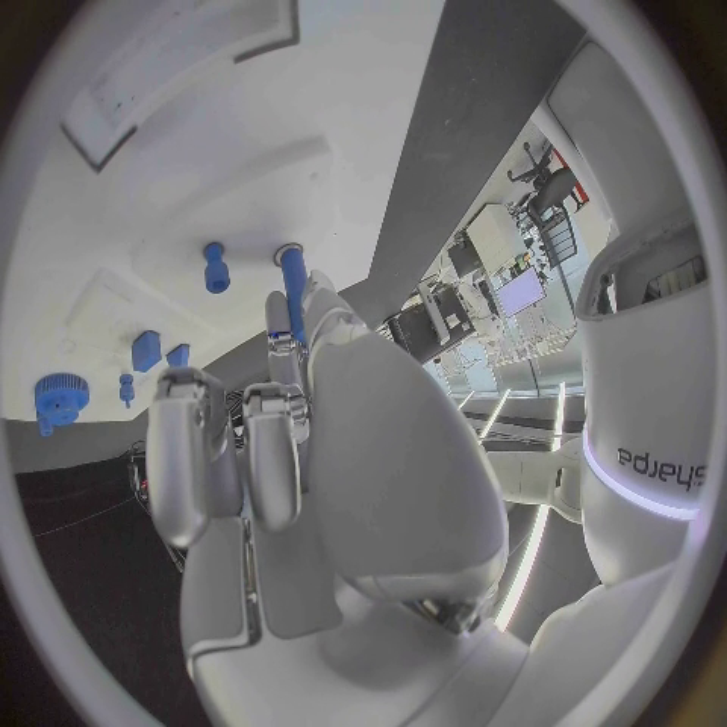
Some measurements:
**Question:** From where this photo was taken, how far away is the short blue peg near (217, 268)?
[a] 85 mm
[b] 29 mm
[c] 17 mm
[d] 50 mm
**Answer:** [a]

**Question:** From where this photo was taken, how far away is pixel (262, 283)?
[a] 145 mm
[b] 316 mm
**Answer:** [a]

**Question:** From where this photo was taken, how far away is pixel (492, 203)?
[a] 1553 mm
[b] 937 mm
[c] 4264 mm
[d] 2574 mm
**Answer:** [a]

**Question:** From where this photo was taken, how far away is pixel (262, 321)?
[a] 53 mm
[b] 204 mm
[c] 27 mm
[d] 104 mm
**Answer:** [b]

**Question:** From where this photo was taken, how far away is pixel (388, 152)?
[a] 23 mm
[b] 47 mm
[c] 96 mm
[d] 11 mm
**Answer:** [c]

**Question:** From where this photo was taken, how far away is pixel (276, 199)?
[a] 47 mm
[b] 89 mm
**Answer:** [b]

